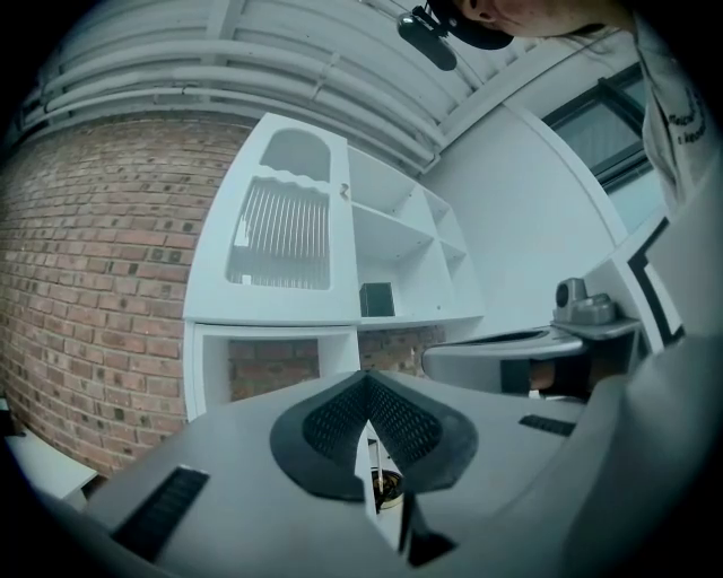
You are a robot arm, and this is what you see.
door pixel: x=282, y=230
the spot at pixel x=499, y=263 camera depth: 87.9 cm
